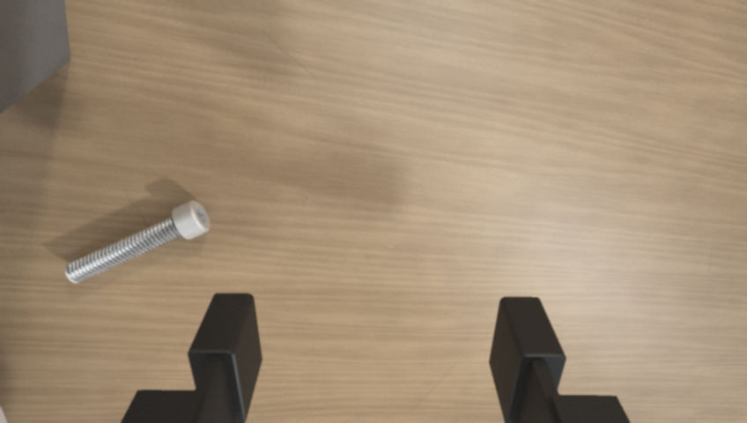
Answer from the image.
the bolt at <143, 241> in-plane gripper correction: 8 cm to the left, then 0 cm up.
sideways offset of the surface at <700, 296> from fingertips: 17 cm to the right.
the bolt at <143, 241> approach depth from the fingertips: 4 cm.
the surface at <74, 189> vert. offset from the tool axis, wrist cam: 2 cm up.
